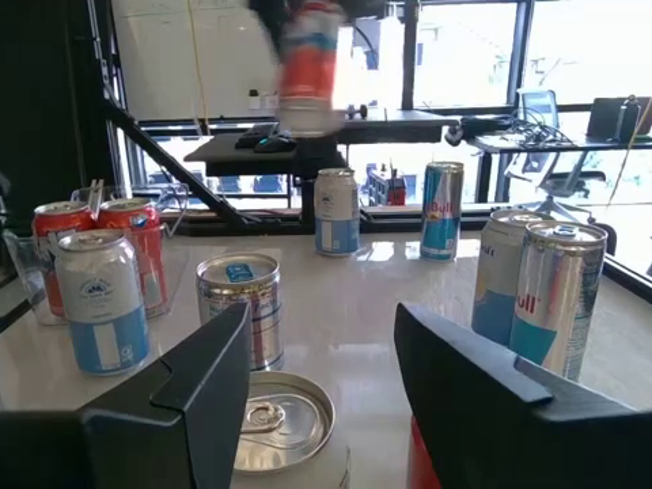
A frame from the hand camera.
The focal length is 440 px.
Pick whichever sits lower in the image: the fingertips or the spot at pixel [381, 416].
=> the spot at pixel [381, 416]
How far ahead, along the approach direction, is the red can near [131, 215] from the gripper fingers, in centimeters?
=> 33.5 centimeters
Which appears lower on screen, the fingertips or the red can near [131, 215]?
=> the fingertips
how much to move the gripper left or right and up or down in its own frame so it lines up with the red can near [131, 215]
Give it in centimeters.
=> left by 17.1 centimeters, down by 7.2 centimeters
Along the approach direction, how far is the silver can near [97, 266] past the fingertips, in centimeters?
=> 23.3 centimeters
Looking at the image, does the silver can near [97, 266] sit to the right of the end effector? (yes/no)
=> no
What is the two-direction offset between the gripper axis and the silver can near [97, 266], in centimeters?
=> left by 16.6 centimeters, down by 8.5 centimeters
